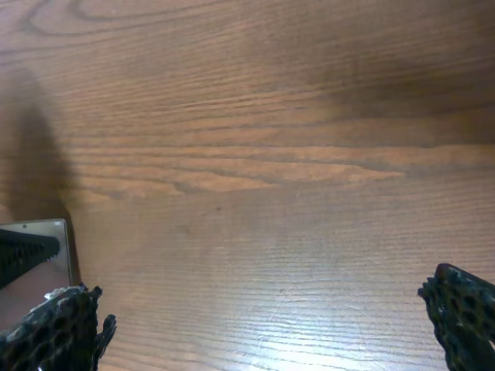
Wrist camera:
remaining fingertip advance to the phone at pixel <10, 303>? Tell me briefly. Approx. 200 millimeters.
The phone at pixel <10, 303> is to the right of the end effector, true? no
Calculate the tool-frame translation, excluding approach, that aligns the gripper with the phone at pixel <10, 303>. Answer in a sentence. Move the gripper 261 millimeters left and 197 millimeters down.
